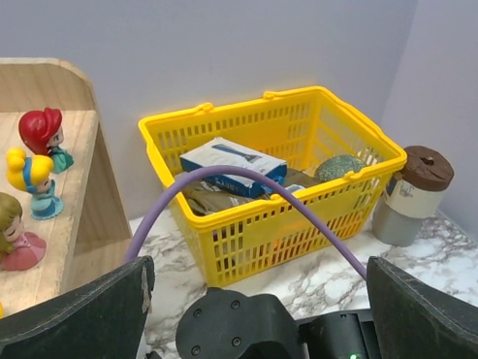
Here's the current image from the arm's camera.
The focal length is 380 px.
<question>From the wrist camera view, how far is the yellow-haired toy seen at (x=27, y=175) from the fingertips? Answer in a sentence.</question>
<answer>Measured at the fingertips, my distance to the yellow-haired toy seen at (x=27, y=175) is 0.219 m.</answer>
<question>Find the left/right offset of the red-haired toy seen at (x=41, y=130) relative to the tips of the gripper. Answer in a sentence.</question>
<answer>The left/right gap between the gripper fingers and the red-haired toy seen at (x=41, y=130) measures 0.189 m left.</answer>
<question>What advance is still needed to bring the fingertips level with the red-haired toy seen at (x=41, y=130)? Answer in a sentence.</question>
<answer>The red-haired toy seen at (x=41, y=130) lies ahead of the gripper tips, along the gripper axis, by 0.176 m.</answer>
